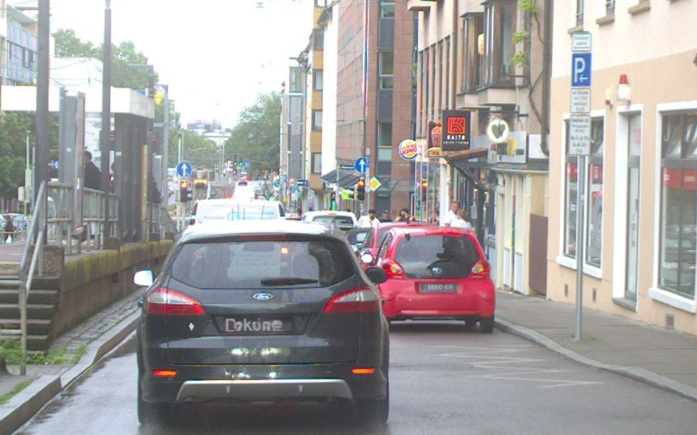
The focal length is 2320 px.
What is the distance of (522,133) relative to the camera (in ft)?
156

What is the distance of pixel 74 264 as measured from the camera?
2554 cm

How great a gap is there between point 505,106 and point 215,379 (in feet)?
130

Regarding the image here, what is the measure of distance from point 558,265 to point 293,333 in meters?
29.1

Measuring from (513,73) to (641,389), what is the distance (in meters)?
28.7

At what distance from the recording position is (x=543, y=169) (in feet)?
150

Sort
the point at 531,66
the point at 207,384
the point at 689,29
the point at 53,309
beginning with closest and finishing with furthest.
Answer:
1. the point at 207,384
2. the point at 53,309
3. the point at 689,29
4. the point at 531,66

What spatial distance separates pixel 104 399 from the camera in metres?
19.1

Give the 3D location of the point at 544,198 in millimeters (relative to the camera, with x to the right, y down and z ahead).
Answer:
(3973, -374, 47291)

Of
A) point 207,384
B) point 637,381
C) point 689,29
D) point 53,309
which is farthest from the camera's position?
point 689,29

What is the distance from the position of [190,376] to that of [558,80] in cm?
3084

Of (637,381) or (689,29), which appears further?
(689,29)

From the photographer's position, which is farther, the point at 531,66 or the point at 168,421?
the point at 531,66

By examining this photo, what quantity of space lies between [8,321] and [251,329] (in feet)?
16.2

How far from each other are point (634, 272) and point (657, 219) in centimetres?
86

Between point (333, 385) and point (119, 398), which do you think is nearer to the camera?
point (333, 385)

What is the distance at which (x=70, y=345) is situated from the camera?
2436cm

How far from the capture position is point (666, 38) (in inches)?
1290

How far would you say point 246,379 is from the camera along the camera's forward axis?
15373 mm

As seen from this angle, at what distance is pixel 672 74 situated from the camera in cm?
3208

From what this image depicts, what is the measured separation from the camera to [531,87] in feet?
158

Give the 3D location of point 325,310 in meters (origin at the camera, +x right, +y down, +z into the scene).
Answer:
(-0.15, 0.62, 15.51)

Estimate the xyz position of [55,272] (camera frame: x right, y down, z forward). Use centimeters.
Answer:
(-318, 59, 2512)
